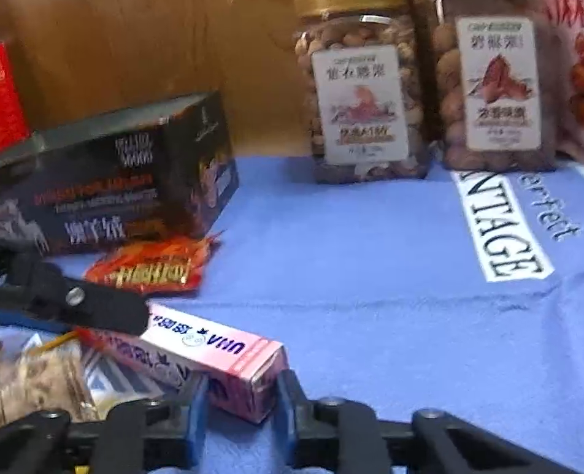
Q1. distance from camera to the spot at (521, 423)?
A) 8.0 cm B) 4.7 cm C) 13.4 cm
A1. C

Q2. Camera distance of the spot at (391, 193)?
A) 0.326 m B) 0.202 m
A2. A

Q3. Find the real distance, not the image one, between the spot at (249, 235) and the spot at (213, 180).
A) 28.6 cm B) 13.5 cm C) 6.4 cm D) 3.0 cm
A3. C

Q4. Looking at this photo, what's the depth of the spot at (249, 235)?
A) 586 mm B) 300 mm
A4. B

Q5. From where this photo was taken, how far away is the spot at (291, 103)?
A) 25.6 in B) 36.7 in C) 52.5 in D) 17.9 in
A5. D

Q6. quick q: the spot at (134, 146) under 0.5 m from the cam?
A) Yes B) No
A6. A

